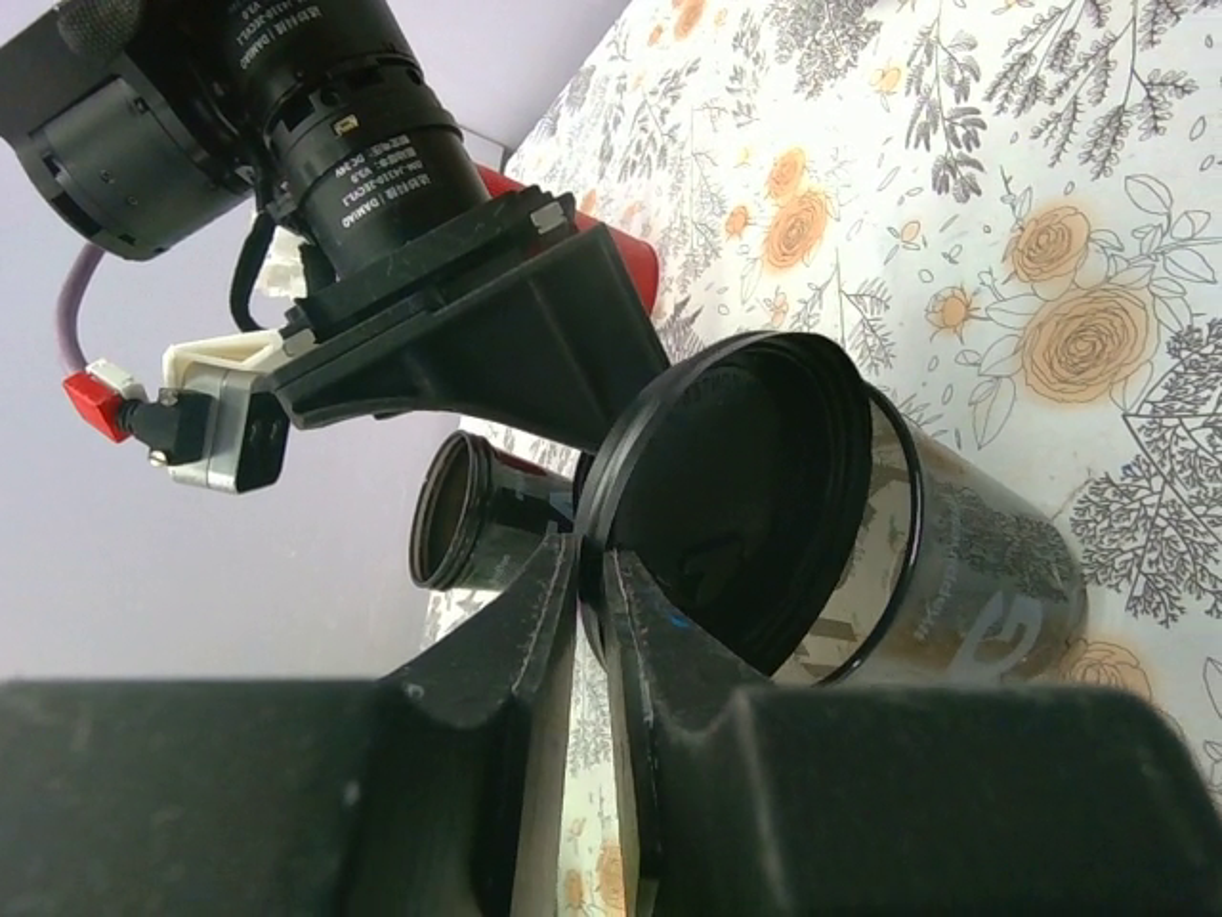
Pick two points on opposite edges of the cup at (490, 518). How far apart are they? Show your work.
Actual size ≈ 7.5 cm
Endpoints: (458, 587), (518, 459)
Size in pixels = √((518 - 458)² + (587 - 459)²) = 141 px
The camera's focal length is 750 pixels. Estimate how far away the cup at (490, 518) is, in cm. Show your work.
Distance = focal length · actual size / size in pixels = 750 · 7.5 / 141 = 39.9 cm
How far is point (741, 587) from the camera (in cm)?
18.3
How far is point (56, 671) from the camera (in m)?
0.575
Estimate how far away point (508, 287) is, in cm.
20.1
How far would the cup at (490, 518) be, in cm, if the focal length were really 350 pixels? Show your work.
Distance = focal length · actual size / size in pixels = 350 · 7.5 / 141 = 18.6 cm
